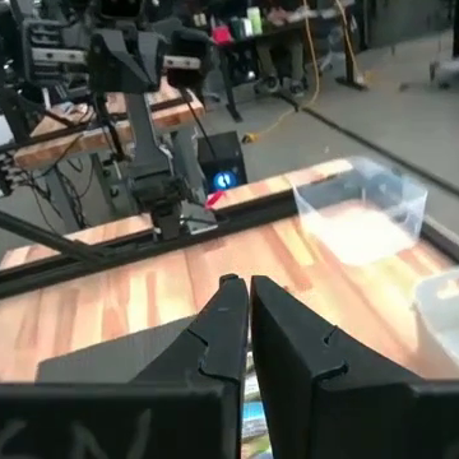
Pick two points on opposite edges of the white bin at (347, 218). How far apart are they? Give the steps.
True span: about 17.7 cm
Opposite edges: (311, 233), (418, 184)
Apparent span = sqrt((418 - 311)^2 + (233 - 184)^2) = 118 px
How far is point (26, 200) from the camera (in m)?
1.948
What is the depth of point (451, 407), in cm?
3.5
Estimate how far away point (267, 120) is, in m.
4.232
